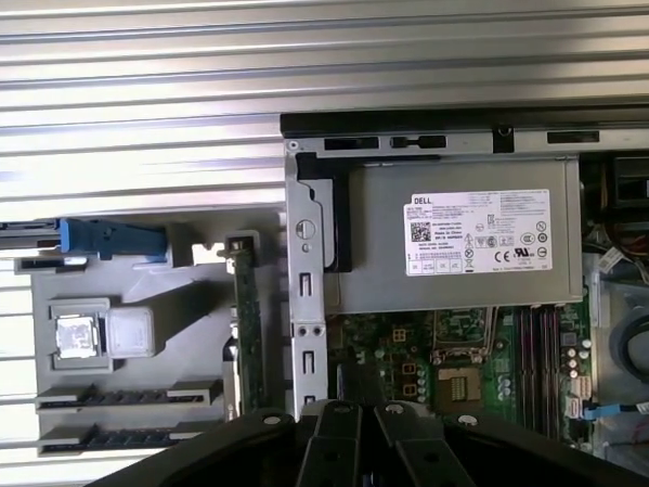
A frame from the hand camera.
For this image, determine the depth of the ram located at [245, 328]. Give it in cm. Roughly 31.2 centimetres.
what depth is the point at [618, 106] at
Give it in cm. Roughly 21.3 centimetres.
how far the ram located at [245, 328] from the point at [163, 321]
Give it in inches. Approximately 2.8 inches.
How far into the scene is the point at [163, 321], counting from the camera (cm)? Looks like 25.4 centimetres.
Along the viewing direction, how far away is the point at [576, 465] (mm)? The depth is 84 millimetres.
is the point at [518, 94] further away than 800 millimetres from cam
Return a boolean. false
